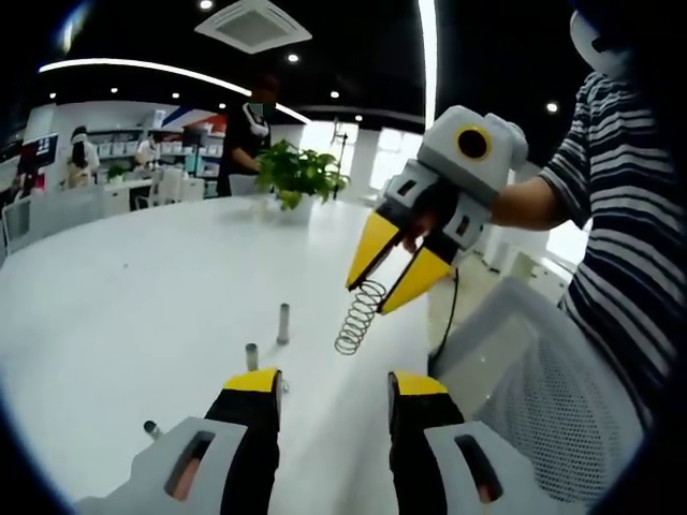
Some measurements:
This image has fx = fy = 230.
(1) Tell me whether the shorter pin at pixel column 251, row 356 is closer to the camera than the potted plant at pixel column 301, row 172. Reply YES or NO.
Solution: YES
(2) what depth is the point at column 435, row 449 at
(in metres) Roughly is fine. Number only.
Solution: 0.05
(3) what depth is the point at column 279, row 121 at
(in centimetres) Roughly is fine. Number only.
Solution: 480
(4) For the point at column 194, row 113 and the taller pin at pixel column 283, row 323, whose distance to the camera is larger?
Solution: point at column 194, row 113
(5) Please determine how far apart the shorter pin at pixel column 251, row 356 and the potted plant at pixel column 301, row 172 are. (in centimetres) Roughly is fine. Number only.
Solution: 75
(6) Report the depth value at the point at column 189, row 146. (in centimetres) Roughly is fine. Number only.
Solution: 297
